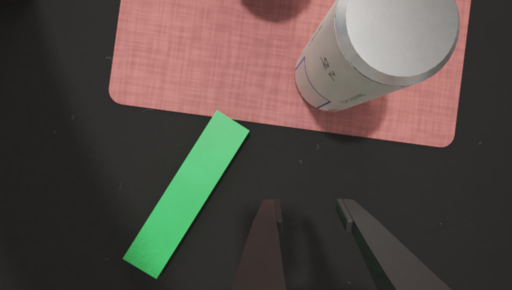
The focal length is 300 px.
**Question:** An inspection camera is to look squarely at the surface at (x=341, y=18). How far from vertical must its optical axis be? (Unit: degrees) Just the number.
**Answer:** 45

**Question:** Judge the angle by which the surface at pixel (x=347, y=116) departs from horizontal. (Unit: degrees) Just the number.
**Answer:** 0

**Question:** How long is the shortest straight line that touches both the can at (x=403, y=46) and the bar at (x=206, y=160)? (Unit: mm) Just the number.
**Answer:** 56

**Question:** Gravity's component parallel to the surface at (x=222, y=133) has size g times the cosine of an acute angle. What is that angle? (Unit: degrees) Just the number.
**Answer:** 90

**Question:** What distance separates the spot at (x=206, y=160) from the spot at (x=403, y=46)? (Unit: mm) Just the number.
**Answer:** 166

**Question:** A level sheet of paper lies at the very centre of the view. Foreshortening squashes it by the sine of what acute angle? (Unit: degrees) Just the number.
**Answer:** 87

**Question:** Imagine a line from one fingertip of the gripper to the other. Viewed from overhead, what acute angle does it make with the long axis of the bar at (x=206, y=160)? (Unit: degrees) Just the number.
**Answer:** 57

